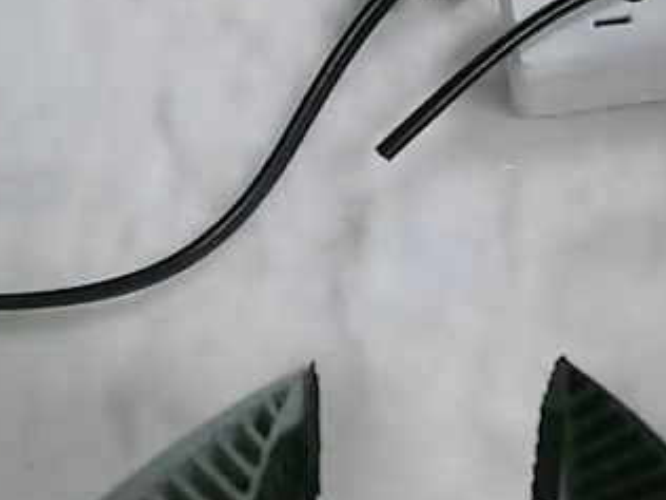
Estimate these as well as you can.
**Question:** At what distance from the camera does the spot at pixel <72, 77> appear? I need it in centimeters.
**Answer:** Roughly 19.6 cm from the viewpoint.

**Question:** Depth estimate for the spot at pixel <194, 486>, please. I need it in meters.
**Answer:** That's 0.104 m.

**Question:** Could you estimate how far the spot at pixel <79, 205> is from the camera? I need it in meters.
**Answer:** Looks like 0.186 m.

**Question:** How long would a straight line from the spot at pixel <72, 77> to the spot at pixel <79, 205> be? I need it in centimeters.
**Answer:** 2.9 cm or so.

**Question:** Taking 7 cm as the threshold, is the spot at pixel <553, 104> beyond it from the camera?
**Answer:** yep

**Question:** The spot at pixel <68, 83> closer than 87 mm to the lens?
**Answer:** nope

